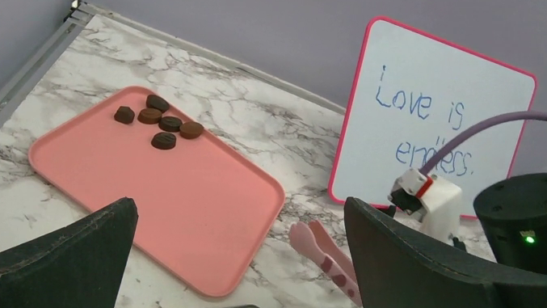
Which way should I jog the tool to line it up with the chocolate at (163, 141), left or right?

Left.

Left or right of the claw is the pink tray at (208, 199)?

Left.

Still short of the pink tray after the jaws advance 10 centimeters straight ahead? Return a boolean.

True

